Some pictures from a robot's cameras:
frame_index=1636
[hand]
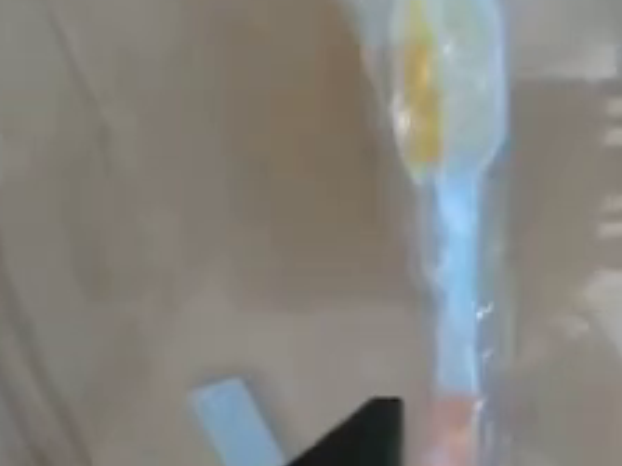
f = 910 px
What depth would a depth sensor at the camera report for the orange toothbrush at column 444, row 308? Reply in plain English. The depth is 5.7 in.
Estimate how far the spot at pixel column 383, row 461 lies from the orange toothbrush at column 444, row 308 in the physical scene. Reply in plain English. 2.3 in or so.
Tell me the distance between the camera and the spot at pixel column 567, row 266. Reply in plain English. 5.6 in.
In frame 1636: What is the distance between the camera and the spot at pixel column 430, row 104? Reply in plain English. Somewhere near 5.3 in.
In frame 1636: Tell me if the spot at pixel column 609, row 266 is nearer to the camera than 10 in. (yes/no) yes
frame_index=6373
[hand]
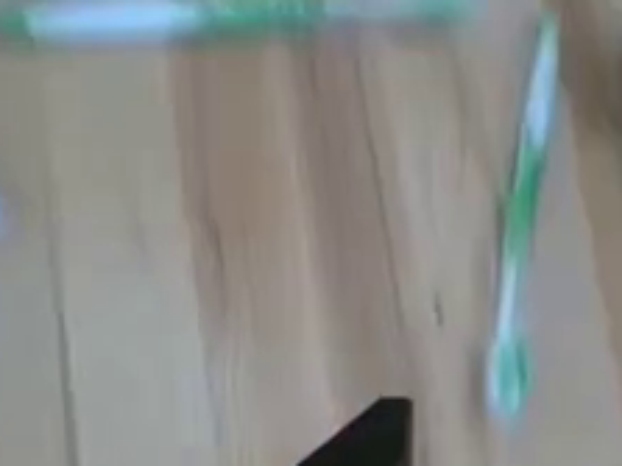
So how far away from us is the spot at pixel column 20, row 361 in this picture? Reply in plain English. Approximately 11.9 in.
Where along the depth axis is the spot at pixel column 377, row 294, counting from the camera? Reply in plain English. Somewhere near 13.7 in.
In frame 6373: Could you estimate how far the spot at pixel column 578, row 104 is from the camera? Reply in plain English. 16.0 in from the camera.
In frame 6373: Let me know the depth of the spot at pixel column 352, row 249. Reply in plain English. That's 13.8 in.
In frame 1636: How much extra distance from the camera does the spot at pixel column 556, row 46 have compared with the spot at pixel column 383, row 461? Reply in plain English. 1.8 in.
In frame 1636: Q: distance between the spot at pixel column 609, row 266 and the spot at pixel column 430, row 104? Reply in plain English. Around 1.5 in.
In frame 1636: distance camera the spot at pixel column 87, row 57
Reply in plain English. Approximately 5.4 in.
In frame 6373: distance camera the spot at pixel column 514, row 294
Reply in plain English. 14.3 in or so.
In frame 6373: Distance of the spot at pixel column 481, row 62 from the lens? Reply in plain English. The depth is 15.5 in.
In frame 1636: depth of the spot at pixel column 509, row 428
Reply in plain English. The depth is 5.8 in.
